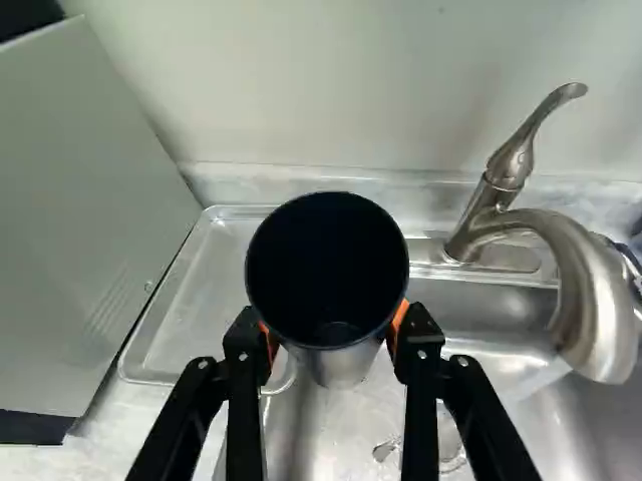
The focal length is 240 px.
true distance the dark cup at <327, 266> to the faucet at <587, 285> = 18 cm
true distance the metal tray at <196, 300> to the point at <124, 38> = 38 cm
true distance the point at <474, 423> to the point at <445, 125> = 38 cm
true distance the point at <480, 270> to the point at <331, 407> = 37 cm
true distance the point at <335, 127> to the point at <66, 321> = 42 cm
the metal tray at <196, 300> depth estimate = 39 cm
